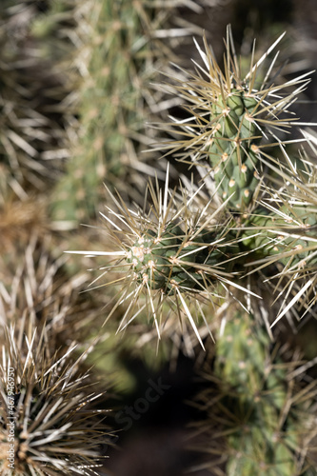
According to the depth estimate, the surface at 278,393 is 48.7 cm from the camera.
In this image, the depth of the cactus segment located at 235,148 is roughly 39.4 cm.
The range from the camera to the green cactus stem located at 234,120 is 39.2 cm.
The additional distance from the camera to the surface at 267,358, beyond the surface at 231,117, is 9.5 cm.
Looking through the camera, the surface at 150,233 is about 38.4 cm away.
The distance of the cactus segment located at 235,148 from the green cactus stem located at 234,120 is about 1.4 cm.
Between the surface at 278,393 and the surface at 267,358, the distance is 2.3 cm.
